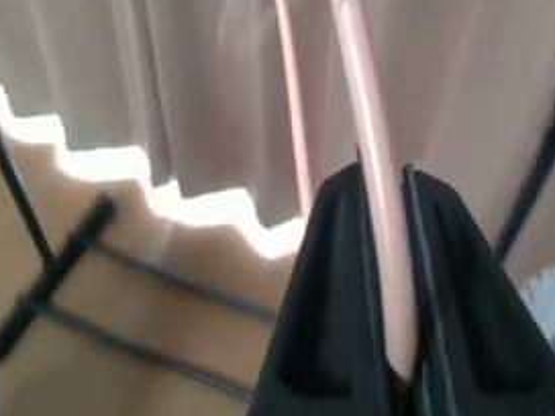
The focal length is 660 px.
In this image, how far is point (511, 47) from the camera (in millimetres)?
842

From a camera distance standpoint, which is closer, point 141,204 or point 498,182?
point 498,182

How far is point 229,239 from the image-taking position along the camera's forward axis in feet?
4.279

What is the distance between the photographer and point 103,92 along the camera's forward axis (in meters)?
1.222

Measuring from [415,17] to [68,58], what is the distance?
623mm

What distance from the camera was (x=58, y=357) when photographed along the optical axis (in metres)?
1.170

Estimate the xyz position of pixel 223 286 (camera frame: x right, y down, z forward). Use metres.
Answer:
(-0.096, 0.146, 1.245)

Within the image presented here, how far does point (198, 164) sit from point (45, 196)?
1.070 feet

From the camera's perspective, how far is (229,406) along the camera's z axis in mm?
1120

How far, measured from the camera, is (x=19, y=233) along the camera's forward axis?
1309mm

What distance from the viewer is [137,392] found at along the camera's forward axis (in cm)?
113.6

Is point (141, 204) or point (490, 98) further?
point (141, 204)

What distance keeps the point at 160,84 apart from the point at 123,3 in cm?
14.4

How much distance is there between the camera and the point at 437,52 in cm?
88.7

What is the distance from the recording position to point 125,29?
1.087 meters

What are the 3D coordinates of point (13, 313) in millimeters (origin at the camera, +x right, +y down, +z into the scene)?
(-460, 185, 1206)

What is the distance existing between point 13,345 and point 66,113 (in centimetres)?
44.3

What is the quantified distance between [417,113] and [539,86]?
18.6 cm

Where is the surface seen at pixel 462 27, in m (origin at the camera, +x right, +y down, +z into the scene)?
(0.241, -0.235, 0.844)

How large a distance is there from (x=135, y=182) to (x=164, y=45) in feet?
1.302
